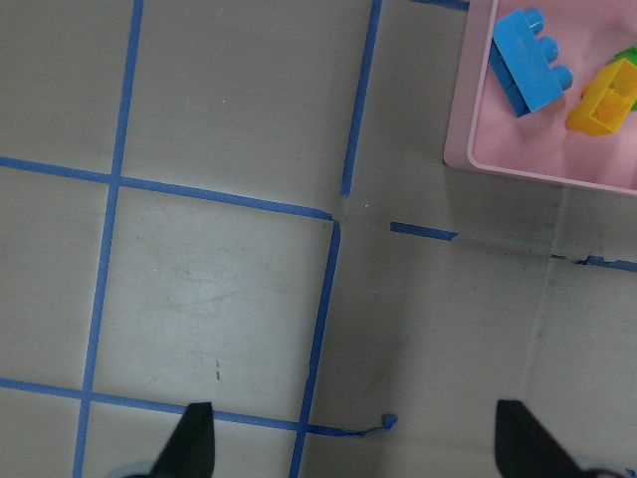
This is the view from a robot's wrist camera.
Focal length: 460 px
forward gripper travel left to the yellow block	12.0 in
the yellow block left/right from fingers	Right by 10.4 in
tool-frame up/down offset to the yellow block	Up by 6.4 in
